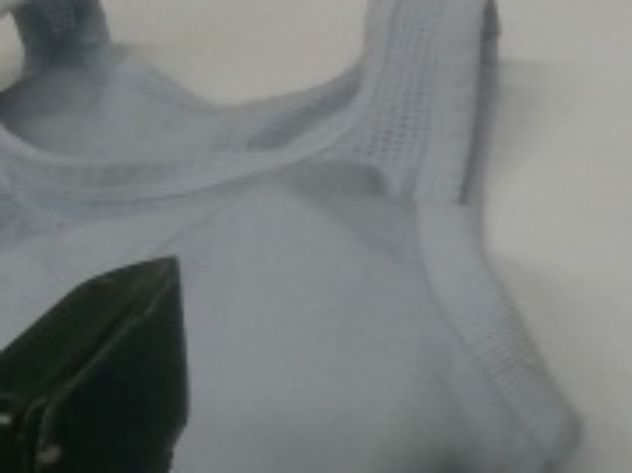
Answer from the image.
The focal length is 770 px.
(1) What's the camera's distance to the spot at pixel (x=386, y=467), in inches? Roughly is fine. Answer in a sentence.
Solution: The spot at pixel (x=386, y=467) sits about 7in away.
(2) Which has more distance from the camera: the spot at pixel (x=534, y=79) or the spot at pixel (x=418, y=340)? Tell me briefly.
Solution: Looks like the spot at pixel (x=534, y=79).
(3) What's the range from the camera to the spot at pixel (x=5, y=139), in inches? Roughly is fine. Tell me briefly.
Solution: Maybe 11in.
